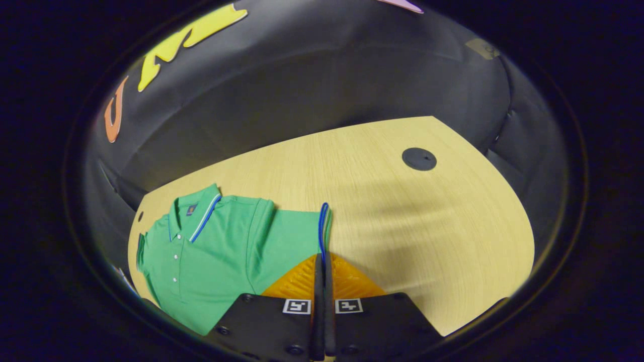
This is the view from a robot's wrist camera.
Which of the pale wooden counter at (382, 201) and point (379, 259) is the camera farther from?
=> the pale wooden counter at (382, 201)
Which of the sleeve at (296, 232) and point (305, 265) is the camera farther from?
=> the sleeve at (296, 232)
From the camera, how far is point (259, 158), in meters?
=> 0.292 meters
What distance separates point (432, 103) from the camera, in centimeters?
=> 25.5 centimeters
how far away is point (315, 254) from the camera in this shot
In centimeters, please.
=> 13.8 centimeters
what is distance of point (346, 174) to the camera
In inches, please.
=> 8.1 inches
